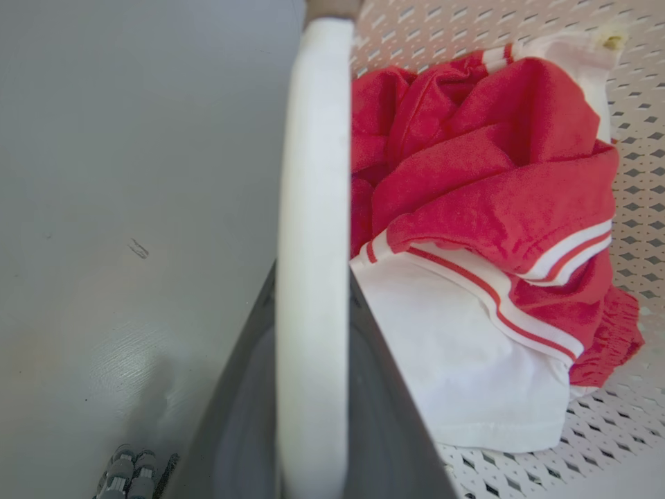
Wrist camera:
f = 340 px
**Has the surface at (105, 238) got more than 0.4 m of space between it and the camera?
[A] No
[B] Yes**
[A] No

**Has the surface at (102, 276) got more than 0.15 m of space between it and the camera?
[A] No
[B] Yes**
[B] Yes

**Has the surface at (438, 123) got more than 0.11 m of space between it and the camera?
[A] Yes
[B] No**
[A] Yes

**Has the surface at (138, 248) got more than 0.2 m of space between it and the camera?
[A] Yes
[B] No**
[A] Yes

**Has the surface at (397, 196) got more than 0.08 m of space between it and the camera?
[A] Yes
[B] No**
[A] Yes

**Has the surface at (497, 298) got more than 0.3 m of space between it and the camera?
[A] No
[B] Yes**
[A] No

